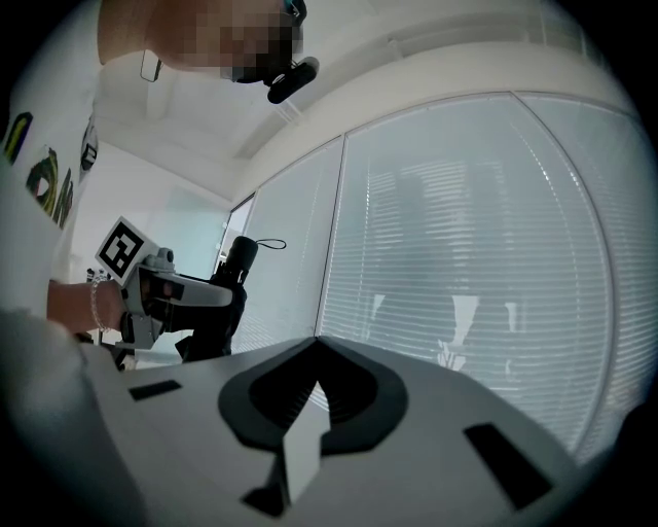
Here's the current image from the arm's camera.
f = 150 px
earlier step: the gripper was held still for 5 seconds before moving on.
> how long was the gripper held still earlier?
it was held still for 5 seconds.
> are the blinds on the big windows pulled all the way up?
no, they're down behind the glass.
> What distance separates the umbrella near [238, 261] from the camera?
About 213 millimetres from the camera.
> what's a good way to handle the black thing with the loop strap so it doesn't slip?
grip it firmly around the middle
> Give me the depth of the point at [437, 247].
Somewhere near 448 millimetres.
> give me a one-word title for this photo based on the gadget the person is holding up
gripper
